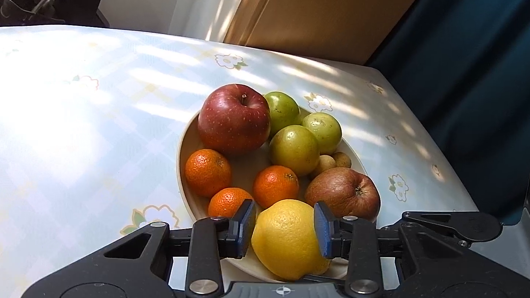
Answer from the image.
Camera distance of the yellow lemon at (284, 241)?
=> Roughly 16.8 cm from the viewpoint.
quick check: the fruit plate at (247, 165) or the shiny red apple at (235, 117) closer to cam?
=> The closer one is the shiny red apple.
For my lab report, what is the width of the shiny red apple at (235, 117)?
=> Maybe 5.9 cm.
